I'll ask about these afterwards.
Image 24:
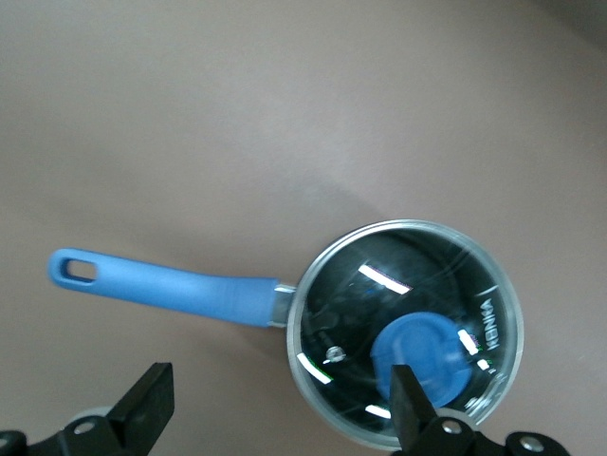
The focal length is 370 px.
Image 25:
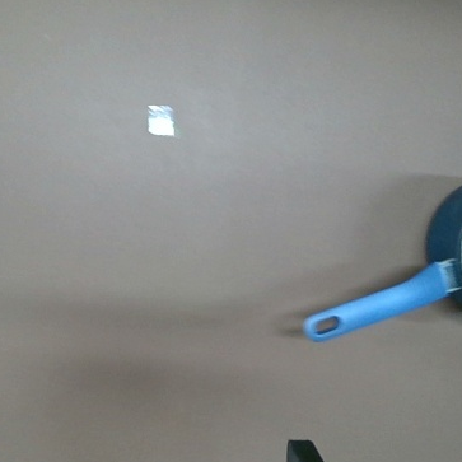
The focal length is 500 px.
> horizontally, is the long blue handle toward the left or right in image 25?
Right
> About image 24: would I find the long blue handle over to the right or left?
Left
